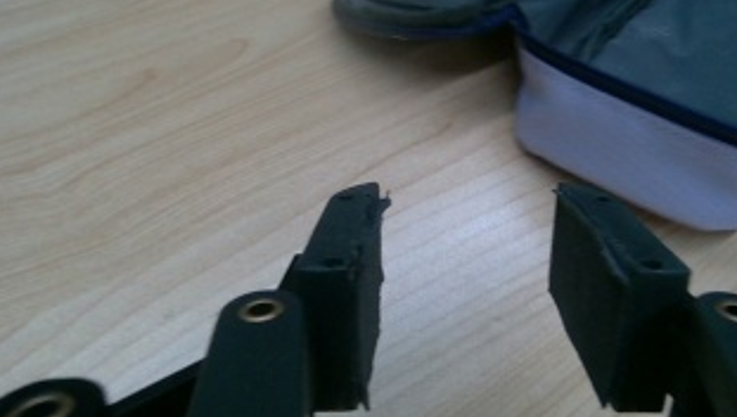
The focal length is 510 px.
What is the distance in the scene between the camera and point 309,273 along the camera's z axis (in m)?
0.076

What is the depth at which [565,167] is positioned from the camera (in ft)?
0.606

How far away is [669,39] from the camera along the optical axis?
8.57 inches

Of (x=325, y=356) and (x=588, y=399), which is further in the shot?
(x=588, y=399)

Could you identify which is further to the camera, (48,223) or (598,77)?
(48,223)

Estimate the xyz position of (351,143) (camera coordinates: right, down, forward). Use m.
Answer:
(-0.006, -0.025, 0.201)

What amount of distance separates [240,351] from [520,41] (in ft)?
0.526

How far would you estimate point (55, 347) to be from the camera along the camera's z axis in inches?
6.29

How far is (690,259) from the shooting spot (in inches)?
6.52

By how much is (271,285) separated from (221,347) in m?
0.103

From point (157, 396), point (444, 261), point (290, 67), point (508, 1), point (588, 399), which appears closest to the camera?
point (157, 396)

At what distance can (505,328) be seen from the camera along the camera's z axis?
6.13 inches

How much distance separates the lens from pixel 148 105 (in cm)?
21.7

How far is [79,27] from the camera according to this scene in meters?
0.248

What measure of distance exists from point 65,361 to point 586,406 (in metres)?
0.151

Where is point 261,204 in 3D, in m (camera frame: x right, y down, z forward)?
(-0.037, -0.001, 0.186)

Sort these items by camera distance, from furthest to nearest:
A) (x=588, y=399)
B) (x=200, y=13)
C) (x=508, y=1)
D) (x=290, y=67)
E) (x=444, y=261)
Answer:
(x=200, y=13) → (x=290, y=67) → (x=508, y=1) → (x=444, y=261) → (x=588, y=399)

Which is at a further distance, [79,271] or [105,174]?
[105,174]

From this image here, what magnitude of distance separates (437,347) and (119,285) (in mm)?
102

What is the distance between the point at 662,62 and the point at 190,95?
0.661ft

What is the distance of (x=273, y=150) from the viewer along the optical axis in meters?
0.201

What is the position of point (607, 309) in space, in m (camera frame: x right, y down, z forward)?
(0.037, 0.016, 0.076)

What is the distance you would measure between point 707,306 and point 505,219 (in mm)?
113
